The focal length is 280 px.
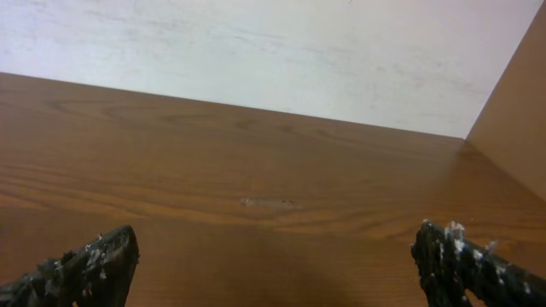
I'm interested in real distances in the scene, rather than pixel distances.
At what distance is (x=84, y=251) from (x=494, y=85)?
779 mm

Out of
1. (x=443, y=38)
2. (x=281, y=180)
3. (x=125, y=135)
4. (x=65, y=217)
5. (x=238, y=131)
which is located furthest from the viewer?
(x=443, y=38)

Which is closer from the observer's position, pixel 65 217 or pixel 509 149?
pixel 65 217

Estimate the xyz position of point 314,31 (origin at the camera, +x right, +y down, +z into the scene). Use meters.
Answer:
(0.085, -0.233, 0.533)

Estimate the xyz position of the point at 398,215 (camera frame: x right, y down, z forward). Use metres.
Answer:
(0.177, 0.087, 0.381)

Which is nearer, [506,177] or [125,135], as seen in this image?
[125,135]

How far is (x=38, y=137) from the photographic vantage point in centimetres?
39.4

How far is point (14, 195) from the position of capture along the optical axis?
0.30 meters

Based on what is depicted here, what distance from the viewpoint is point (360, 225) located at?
352 millimetres

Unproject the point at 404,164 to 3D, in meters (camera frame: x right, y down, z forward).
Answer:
(0.247, 0.022, 0.508)

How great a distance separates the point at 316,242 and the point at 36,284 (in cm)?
28.7

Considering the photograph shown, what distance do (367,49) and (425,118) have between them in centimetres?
22.4

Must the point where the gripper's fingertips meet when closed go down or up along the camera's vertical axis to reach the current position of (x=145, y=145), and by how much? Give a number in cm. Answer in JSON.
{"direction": "up", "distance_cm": 4.5}

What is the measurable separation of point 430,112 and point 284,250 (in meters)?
0.52

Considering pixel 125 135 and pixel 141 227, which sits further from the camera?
pixel 125 135

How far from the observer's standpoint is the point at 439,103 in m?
0.62

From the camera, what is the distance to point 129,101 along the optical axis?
0.54m

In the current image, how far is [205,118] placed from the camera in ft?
1.73

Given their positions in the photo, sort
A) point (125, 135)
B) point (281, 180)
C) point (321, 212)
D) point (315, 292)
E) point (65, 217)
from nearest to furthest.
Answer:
point (315, 292), point (65, 217), point (321, 212), point (281, 180), point (125, 135)

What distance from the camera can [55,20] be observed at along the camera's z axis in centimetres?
50.2

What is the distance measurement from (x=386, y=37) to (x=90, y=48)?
0.58 meters

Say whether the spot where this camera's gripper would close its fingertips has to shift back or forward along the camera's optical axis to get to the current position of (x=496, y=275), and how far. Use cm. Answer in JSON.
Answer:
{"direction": "back", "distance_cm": 3.2}

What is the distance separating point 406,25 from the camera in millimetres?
534

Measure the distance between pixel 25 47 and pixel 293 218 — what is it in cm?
59.8

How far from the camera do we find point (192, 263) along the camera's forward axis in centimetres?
26.8

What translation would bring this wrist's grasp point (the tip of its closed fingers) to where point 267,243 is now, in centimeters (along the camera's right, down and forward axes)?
(-0.3, 6.5, 20.9)

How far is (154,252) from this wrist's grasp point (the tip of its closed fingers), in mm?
220
